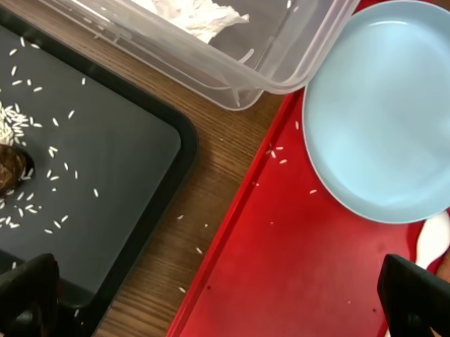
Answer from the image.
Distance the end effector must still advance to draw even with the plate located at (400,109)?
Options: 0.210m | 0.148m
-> 0.210m
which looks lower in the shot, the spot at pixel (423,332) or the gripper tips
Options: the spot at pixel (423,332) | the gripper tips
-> the spot at pixel (423,332)
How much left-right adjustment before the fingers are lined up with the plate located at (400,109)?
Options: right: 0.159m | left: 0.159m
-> right: 0.159m
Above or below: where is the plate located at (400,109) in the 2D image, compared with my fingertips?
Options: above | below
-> above
